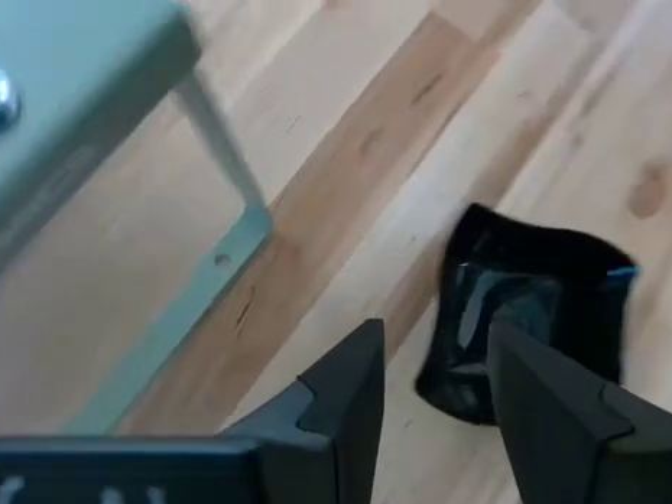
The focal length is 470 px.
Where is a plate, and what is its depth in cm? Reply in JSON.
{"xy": [536, 312], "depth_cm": 22.6}
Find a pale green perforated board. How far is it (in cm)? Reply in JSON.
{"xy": [54, 100], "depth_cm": 6.3}
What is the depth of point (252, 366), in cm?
20.6
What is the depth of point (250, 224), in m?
0.21
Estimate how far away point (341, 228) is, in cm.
22.1
